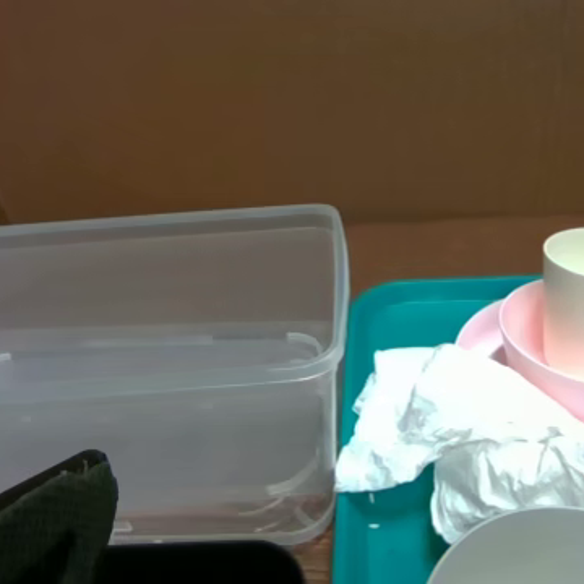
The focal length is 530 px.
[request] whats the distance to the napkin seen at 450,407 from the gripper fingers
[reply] 19.1 cm.
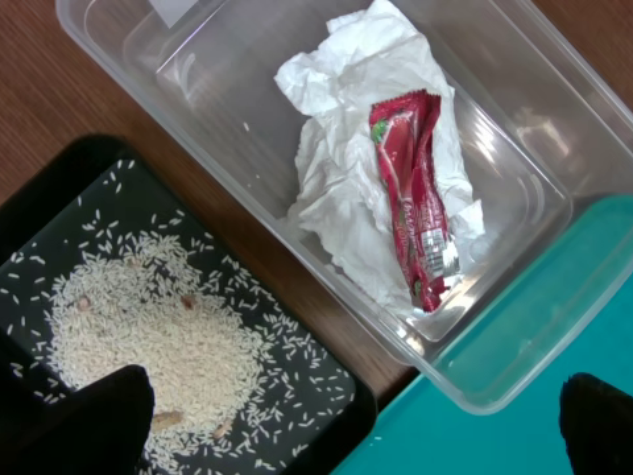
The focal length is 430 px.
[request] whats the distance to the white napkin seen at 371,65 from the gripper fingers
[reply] 24.5 cm.
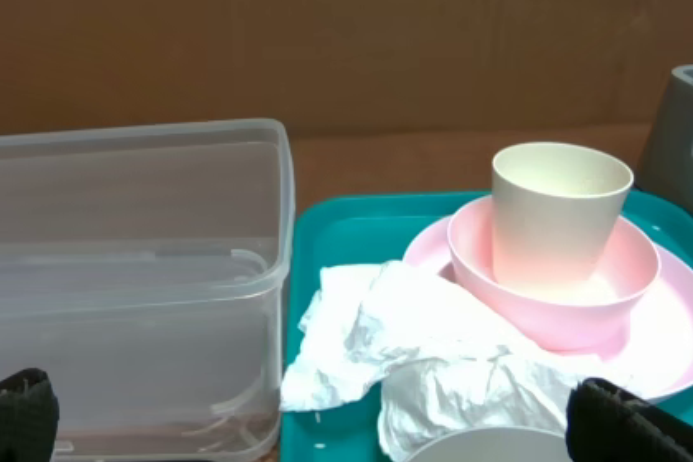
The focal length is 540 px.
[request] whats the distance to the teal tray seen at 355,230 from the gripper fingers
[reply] 34.2 cm.
